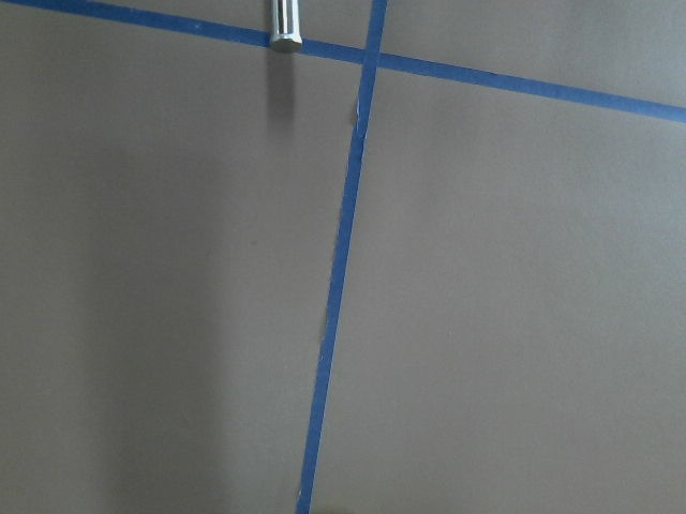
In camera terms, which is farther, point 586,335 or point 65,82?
point 586,335

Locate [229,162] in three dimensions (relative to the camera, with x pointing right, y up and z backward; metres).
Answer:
(-0.078, 0.064, -0.340)

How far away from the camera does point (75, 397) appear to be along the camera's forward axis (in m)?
0.346

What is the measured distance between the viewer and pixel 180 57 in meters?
0.330

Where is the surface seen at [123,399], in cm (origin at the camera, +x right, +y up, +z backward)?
(-15.5, -10.2, -34.9)

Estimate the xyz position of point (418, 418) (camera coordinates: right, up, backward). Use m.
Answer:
(0.056, -0.123, -0.373)

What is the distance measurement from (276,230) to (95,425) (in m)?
0.188

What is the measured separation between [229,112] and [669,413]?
409 mm

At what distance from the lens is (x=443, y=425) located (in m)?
0.376

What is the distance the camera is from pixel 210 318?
350 millimetres

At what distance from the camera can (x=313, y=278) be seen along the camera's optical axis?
13.94 inches

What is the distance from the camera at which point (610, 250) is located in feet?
1.229

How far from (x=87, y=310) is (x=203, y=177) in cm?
12.1

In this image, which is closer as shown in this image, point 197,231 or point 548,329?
point 197,231

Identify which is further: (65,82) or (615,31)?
(615,31)

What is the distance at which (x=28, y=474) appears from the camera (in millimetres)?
348

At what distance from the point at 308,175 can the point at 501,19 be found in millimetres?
175

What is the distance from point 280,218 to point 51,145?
15.7 cm

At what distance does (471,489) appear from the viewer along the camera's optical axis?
384 mm

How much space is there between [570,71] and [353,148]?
16.8 cm

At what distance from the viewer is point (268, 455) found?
1.195 feet
